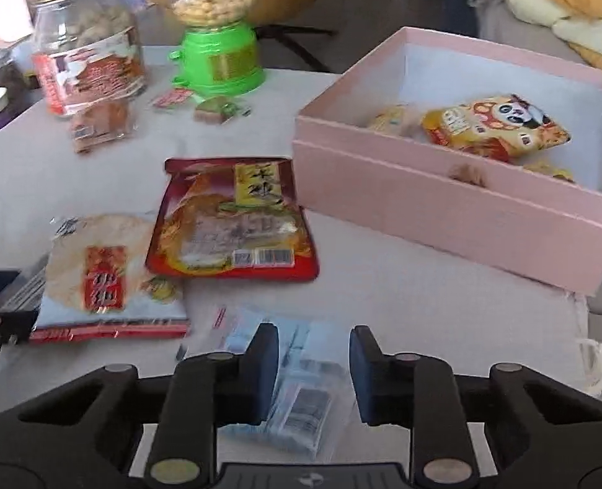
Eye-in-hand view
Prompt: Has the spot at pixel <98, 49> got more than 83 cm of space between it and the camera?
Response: No.

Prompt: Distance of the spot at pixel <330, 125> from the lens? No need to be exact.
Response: ~25 cm.

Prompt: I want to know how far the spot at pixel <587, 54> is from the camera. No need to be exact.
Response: ~64 cm.

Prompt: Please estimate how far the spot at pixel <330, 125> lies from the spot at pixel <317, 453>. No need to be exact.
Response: ~17 cm.

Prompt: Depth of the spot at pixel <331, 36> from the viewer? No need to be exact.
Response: ~202 cm.

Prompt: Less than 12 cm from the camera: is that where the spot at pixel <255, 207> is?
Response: No.

